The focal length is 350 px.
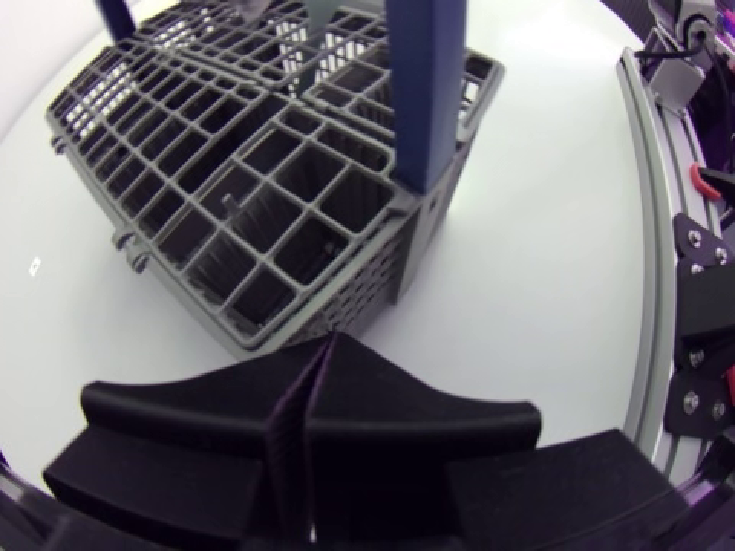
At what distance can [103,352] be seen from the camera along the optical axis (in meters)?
0.195

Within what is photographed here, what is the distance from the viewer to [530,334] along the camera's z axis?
0.200 metres

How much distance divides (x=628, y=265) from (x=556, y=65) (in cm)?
24.8

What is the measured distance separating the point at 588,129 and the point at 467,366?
0.839ft

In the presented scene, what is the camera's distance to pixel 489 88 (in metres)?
0.135

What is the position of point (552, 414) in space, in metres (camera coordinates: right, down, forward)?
(0.114, 0.088, 0.182)

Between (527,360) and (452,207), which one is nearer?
(527,360)

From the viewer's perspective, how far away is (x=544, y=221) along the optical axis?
0.749ft

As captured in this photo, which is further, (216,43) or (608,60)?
(608,60)

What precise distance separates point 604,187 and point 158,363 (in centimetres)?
36.7

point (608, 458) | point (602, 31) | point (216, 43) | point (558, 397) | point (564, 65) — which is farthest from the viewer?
point (602, 31)

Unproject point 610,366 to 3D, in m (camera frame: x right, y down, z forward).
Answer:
(0.165, 0.065, 0.189)

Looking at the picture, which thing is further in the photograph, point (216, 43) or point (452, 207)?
point (452, 207)

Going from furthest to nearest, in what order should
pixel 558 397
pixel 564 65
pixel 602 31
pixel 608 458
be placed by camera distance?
pixel 602 31
pixel 564 65
pixel 558 397
pixel 608 458

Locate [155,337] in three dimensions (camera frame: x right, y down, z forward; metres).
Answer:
(-0.142, 0.045, 0.201)

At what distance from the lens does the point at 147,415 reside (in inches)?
1.48

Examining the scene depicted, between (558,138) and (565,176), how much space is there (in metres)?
0.043

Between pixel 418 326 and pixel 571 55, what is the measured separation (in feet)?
1.276

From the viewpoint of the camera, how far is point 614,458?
35 millimetres

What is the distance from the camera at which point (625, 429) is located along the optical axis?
0.170 meters

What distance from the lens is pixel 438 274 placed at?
215mm

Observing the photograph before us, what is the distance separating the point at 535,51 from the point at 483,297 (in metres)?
0.317

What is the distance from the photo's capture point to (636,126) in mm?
255
